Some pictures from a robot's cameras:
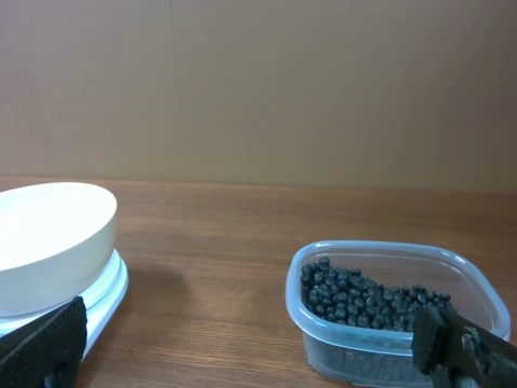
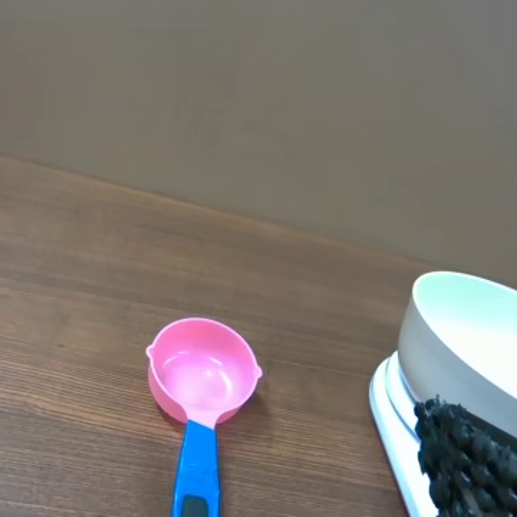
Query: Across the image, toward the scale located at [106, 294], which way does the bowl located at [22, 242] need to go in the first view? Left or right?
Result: right
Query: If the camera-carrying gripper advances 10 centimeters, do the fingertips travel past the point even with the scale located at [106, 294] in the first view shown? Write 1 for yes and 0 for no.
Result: 0
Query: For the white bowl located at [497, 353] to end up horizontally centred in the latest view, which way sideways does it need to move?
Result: left
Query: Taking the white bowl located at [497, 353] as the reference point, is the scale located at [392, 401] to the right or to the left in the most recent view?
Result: left
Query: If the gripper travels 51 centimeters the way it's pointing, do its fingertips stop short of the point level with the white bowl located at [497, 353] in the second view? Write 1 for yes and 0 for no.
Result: 0
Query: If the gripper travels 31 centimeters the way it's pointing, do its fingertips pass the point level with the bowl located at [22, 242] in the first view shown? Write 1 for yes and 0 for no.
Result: 1
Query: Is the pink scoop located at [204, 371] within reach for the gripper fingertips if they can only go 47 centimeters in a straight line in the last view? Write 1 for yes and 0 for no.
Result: 1
